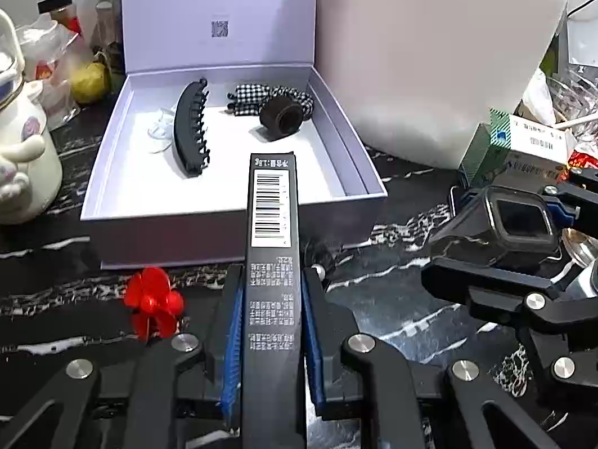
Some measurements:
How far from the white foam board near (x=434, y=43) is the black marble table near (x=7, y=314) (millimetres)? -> Roughly 453 millimetres.
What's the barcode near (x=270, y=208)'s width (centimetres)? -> 1.3 centimetres
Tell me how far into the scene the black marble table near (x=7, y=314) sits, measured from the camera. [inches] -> 8.1 inches or so.
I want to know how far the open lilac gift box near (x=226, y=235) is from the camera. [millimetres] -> Roughly 244 millimetres from the viewpoint.
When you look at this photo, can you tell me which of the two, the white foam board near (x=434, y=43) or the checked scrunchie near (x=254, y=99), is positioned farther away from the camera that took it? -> The checked scrunchie is further.
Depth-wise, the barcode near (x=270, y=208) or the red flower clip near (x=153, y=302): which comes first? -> The barcode is closest.
